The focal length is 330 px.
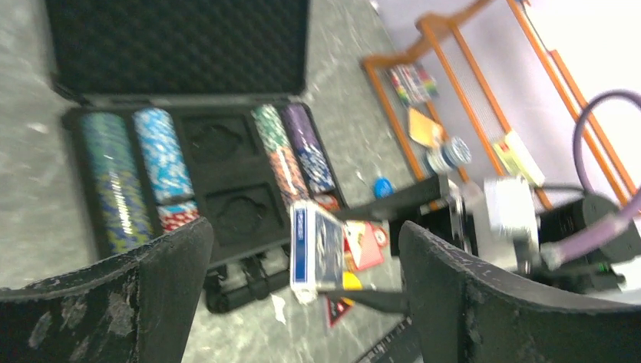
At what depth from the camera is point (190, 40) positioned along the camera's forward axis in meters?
0.42

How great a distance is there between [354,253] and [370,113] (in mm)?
321

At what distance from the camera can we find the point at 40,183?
34.9cm

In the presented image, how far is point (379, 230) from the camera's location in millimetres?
605

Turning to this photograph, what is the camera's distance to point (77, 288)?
0.07 m

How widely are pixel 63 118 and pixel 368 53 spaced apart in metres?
0.65

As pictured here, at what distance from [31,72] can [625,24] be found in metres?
0.93

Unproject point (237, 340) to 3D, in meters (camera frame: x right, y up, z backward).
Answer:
(-0.102, -0.196, -0.404)

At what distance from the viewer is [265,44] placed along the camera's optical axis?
494mm

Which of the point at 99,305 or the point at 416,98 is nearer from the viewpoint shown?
the point at 99,305

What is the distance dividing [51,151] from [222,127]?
0.637 ft

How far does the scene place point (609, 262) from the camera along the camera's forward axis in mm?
244

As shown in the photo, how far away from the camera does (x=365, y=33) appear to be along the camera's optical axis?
2.718 ft

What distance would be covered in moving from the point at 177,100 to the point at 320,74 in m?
0.33

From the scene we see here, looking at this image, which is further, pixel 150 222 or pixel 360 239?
pixel 360 239

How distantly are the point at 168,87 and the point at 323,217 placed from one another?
285 mm

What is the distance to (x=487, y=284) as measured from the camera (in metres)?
0.08

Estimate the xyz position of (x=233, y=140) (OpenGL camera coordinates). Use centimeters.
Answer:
(-12.2, 5.8, -46.5)

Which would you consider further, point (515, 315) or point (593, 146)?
point (593, 146)

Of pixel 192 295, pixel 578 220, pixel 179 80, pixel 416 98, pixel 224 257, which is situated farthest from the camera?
pixel 416 98

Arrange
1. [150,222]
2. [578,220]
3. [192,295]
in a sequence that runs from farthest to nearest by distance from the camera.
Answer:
[150,222] → [578,220] → [192,295]

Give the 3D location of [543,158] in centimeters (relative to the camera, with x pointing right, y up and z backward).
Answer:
(50.3, 5.2, -74.4)

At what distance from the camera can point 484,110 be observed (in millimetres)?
727
